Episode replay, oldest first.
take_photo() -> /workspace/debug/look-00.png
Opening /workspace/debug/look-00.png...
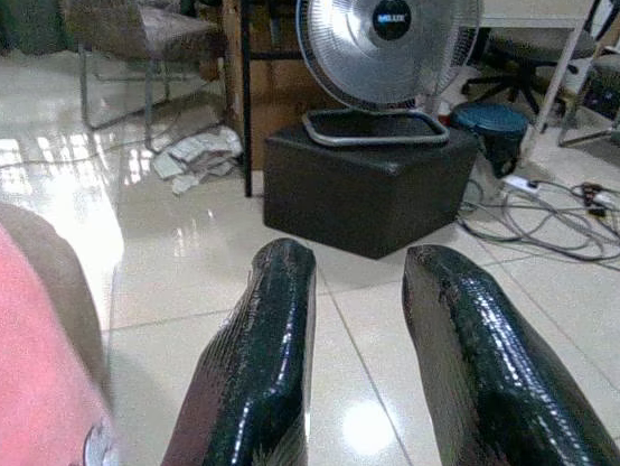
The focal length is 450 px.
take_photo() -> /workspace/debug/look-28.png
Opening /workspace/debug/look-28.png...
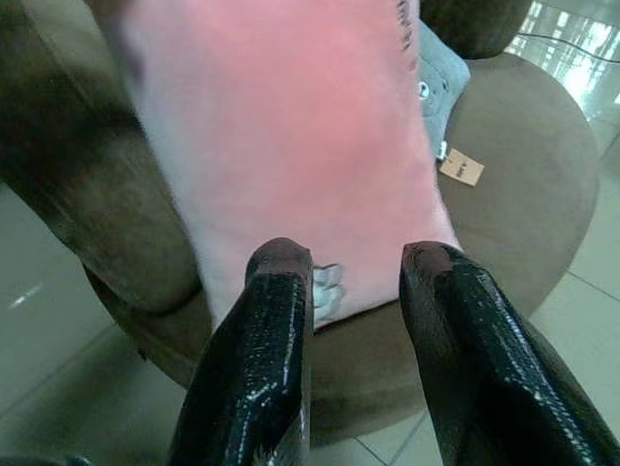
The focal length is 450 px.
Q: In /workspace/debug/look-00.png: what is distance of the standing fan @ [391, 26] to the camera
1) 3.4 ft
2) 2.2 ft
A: 1
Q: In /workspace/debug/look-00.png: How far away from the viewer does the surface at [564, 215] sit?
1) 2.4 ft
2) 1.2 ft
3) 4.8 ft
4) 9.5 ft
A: 3
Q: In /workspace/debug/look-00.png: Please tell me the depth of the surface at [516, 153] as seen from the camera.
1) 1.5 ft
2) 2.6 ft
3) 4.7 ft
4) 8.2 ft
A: 3
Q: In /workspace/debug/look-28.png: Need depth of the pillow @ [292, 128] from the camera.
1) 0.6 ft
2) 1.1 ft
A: 2
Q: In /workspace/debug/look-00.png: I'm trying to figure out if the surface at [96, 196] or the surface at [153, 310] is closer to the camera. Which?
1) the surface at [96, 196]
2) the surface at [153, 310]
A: 2
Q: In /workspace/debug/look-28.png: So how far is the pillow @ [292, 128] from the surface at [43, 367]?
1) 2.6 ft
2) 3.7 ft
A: 1
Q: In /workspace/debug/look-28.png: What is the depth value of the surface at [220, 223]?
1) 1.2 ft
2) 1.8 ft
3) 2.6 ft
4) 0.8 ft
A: 1
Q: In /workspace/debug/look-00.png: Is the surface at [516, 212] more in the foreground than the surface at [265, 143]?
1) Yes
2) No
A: 2
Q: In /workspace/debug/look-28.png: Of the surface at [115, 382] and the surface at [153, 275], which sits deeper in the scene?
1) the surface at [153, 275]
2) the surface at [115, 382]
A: 2
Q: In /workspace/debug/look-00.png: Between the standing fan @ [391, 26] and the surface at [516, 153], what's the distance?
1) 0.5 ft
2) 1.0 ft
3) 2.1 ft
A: 3
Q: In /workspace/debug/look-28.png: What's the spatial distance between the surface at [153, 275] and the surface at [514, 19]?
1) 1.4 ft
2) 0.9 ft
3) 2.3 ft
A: 3
